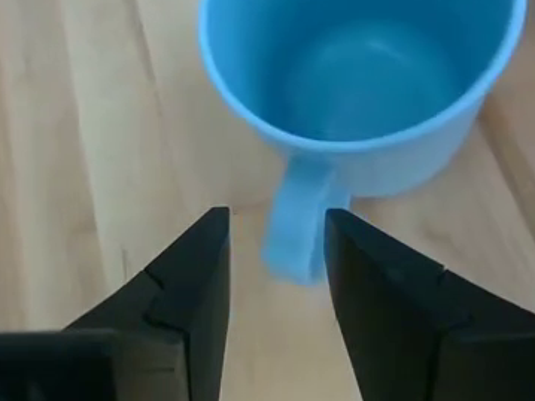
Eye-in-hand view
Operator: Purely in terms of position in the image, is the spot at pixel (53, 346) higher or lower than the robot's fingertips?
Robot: Lower
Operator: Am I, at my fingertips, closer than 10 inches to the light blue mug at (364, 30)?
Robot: Yep
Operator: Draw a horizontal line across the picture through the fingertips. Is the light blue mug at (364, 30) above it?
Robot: Yep
